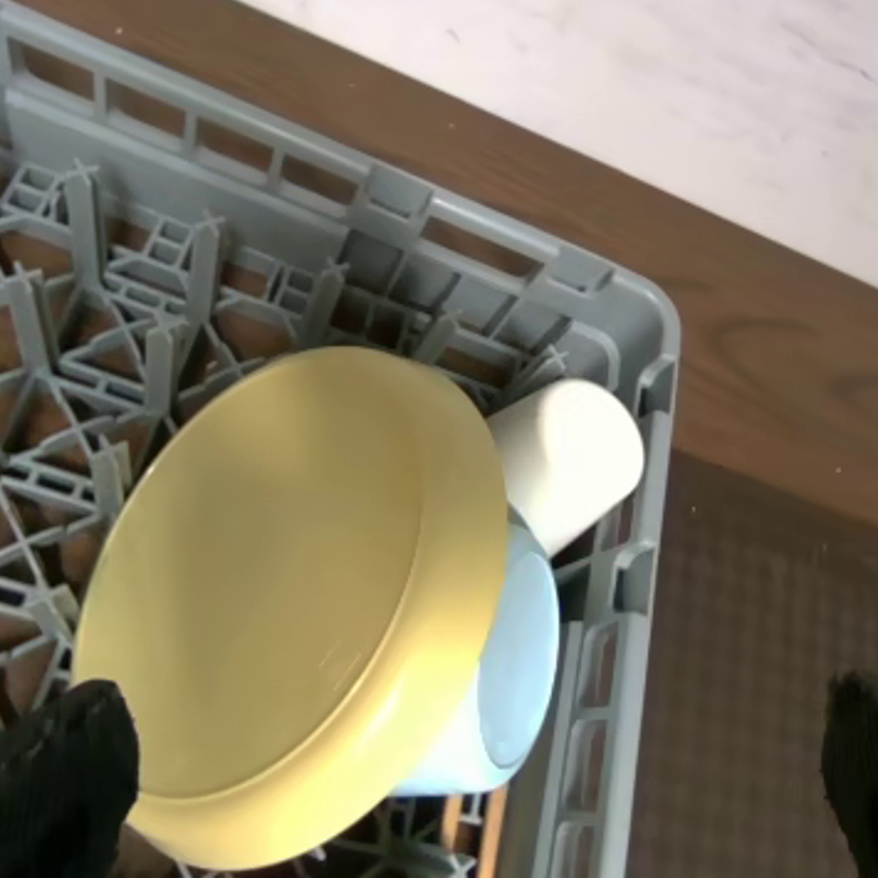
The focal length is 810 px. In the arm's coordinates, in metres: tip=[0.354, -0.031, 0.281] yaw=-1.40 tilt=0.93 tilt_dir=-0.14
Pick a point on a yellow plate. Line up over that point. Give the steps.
Yellow plate: at (285, 619)
Where the gripper would land: (260, 750)
Offset right in the picture ≈ 0.004 m
Offset up in the picture ≈ 0.038 m
Picture right, in the arm's axes = (cos(yaw), sin(yaw)) = (cos(-1.40), sin(-1.40)) = (0.170, -0.985)
Picture up, in the arm's axes = (-sin(yaw), cos(yaw)) = (0.985, 0.170)
Move = offset right * picture right + offset up * picture up = 0.004 * (0.170, -0.985) + 0.038 * (0.985, 0.170) = (0.038, 0.003) m
Target = tip + move = (0.354, -0.031) + (0.038, 0.003) = (0.392, -0.028) m
Distance to move = sqrt(0.038^2 + 0.003^2) = 0.038 m
Lined up to begin with (within 0.02 m)? 0.038 >= 0.02, so no
